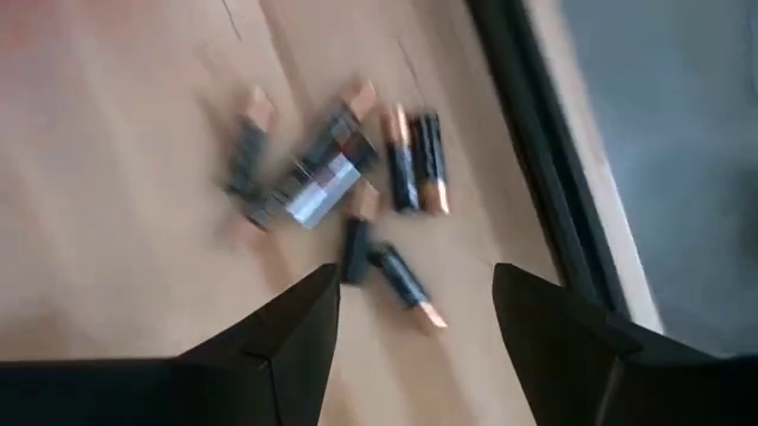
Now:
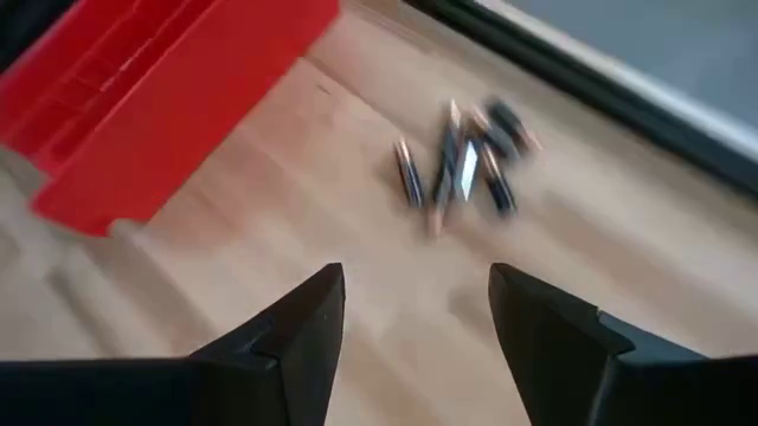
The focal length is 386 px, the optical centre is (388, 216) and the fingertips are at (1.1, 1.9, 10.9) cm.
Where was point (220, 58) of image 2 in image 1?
out of view
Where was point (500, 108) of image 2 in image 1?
[426, 125]
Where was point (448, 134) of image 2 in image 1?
[340, 117]
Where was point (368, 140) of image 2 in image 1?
[229, 52]
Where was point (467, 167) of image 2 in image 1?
[332, 184]
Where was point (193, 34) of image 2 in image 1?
out of view
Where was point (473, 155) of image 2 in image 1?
[350, 175]
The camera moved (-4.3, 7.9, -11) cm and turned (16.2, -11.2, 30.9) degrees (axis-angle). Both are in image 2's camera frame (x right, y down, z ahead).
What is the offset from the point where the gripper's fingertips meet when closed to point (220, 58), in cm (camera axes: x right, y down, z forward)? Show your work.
Match in image 1: out of view, so can't triangulate
Depth ≈ 29.2 cm
Right of the camera ≈ -12.8 cm
Down from the camera ≈ -12.1 cm
From the fingertips = (right, down, depth) - fingertips = (-12.8, -12.1, 29.2) - (1.1, 1.9, 10.9) = (-13.9, -14.0, 18.3) cm
If I closed now, would that point be between the fingertips? no
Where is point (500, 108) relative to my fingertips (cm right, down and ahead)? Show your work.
Match in image 1: (426, 125)
Lens distortion: small
Without the rotation = (426, 125) rotated by (-16.2, 11.2, -30.9) degrees = (475, 203)
Shift in y = 203 - 108 = 95 px
Pixels from centre = 203 - 216 = -13 px
Depth = (focal length · move down - pixels from centre · move ahead) / shift = (386 · 7.9 - (-13) · (-11)) / 95 = (3049.4 - 143) / 95 = 2906.4 / 95 = 30.6 cm
Right of the camera = (x - centre x) · depth / focal length = (500 - 388) · 30.6 / 386 = 8.9 cm
Down from the camera = (y - centre y) · depth / focal length = (108 - 216) · 30.6 / 386 = -8.6 cm
From the fingertips = (right, down, depth) - fingertips = (8.9, -8.6, 30.6) - (1.1, 1.9, 10.9) = (7.8, -10.5, 19.7) cm
If I closed now, would that point be between the fingertips? no
